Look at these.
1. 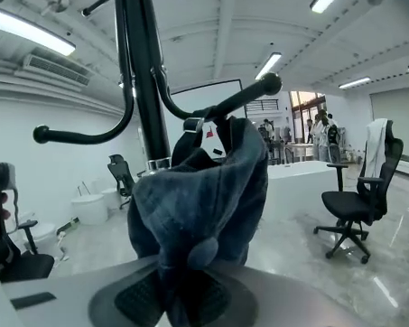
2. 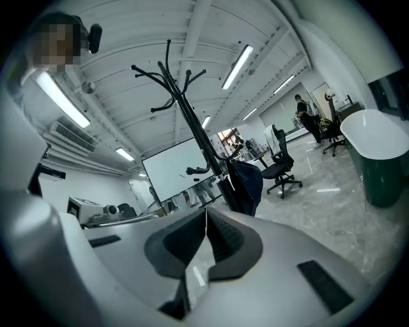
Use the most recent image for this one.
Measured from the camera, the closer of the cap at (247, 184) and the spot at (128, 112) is the cap at (247, 184).
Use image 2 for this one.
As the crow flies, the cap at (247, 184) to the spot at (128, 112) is 2.69m.
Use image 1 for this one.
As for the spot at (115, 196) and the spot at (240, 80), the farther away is the spot at (115, 196).
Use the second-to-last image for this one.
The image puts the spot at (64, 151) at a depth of 1.88m.
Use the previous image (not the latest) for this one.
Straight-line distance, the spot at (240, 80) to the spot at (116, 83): 2.90m.
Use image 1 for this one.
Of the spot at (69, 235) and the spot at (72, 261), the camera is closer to the spot at (72, 261).
